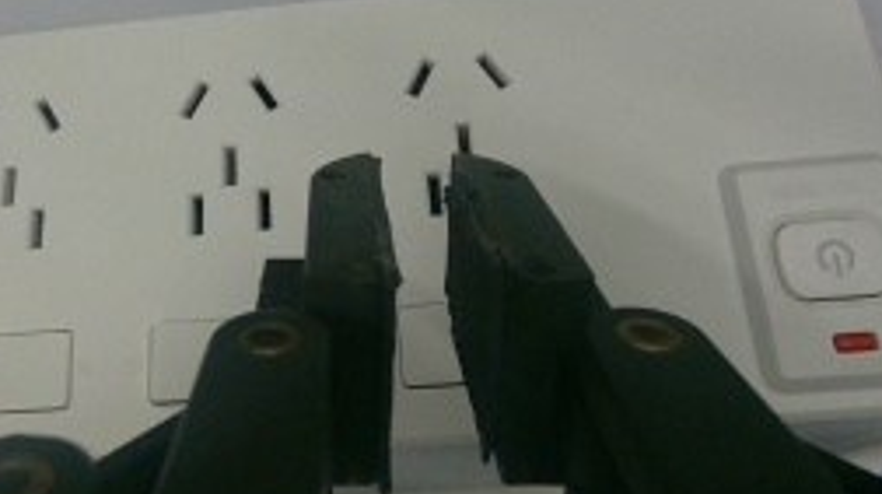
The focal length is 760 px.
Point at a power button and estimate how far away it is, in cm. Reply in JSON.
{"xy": [834, 254], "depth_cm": 12.5}
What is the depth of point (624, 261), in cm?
13.0
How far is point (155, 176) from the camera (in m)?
0.145
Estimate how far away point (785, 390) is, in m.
0.121
